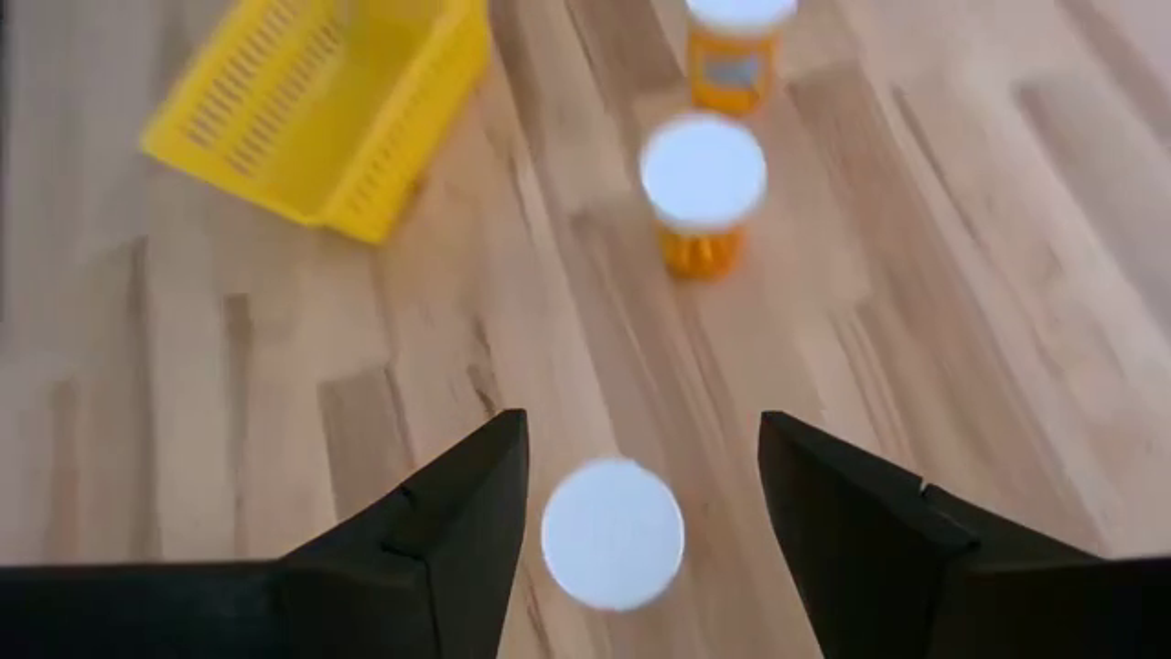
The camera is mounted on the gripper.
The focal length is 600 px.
Question: After mirroring the image top-to-bottom, is the basket at [302, 119] on the right or left side?
Answer: left

Question: If each half of the frame held a separate inventory, which half's inventory, right or left, would contain the basket at [302, 119]?
Answer: left

